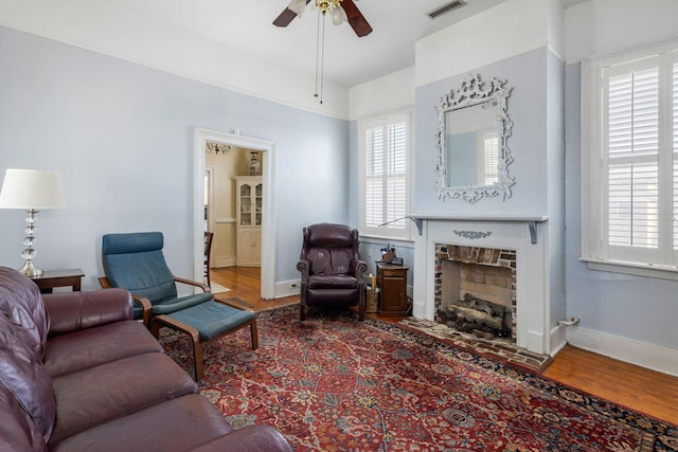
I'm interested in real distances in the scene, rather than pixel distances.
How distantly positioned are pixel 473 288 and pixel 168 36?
447 centimetres

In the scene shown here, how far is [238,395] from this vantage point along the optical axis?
2.22 meters

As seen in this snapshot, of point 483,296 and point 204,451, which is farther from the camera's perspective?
point 483,296

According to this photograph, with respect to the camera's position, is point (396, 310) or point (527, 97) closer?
point (527, 97)

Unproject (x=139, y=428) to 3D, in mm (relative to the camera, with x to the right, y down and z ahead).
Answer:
(-726, 735, 1174)

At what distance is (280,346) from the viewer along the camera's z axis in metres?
3.03

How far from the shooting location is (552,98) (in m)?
2.97

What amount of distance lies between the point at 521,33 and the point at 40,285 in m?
4.74

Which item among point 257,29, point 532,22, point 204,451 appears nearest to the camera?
point 204,451

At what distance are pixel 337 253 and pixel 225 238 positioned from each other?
3809 millimetres

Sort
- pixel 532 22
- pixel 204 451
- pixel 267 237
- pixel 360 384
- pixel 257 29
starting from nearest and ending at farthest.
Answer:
pixel 204 451 < pixel 360 384 < pixel 532 22 < pixel 257 29 < pixel 267 237

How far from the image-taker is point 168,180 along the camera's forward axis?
367 cm

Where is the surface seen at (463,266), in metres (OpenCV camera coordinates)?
(1.47, 0.48, 3.82)

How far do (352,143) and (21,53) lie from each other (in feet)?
12.9

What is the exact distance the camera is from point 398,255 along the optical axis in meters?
4.66

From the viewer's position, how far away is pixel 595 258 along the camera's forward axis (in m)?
2.98

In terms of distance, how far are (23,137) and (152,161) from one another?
1008mm

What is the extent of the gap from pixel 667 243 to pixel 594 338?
102cm

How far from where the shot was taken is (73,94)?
305 cm

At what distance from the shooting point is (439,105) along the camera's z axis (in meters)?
3.67

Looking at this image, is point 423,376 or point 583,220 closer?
point 423,376

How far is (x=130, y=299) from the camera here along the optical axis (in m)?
2.39

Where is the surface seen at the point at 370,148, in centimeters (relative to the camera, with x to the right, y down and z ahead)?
(49, -122, 507)
